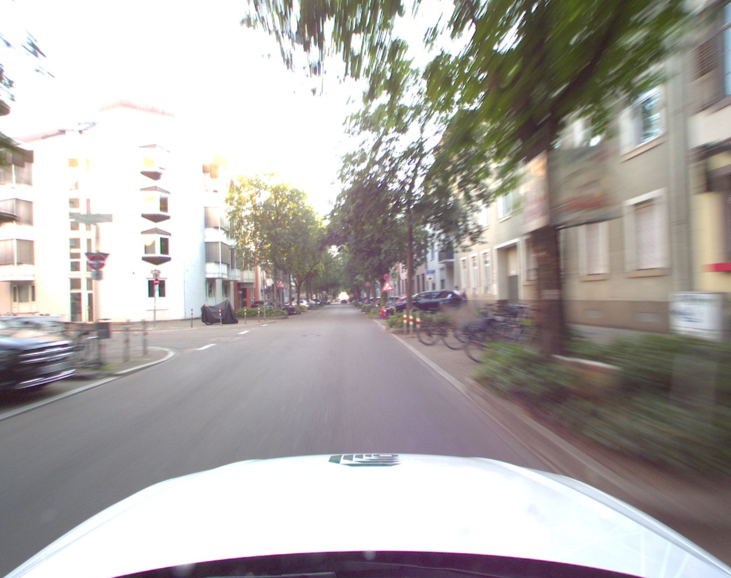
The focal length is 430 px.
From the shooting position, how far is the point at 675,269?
11063 mm

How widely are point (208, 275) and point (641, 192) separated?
30446 millimetres

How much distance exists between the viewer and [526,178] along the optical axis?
5526 mm

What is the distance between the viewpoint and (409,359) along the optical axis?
10031 mm

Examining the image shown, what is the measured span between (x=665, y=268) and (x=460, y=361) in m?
6.50

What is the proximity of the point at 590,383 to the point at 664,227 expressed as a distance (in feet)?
30.7

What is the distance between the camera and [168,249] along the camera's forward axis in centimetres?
2900

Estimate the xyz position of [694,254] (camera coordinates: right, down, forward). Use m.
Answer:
(7.95, -0.82, 10.48)

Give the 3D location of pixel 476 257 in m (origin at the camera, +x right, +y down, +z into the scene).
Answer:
(7.12, -1.99, 27.74)

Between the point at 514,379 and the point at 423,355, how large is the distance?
5344 mm

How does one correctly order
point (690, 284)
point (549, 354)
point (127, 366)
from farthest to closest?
point (690, 284)
point (127, 366)
point (549, 354)

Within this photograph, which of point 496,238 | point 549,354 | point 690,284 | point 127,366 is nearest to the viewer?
point 549,354

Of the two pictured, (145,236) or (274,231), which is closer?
(145,236)

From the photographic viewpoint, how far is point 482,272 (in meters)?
26.4

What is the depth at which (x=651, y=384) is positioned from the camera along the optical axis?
14.6 ft

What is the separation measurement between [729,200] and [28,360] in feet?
45.5

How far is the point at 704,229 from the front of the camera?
33.3 feet

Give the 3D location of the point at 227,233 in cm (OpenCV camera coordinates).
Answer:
(-1282, -502, 3910)

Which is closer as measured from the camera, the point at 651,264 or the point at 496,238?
the point at 651,264

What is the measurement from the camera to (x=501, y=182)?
22.9 ft

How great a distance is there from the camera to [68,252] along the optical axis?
30.0 m

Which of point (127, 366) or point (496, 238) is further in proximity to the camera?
point (496, 238)

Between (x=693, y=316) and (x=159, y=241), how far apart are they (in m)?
28.5
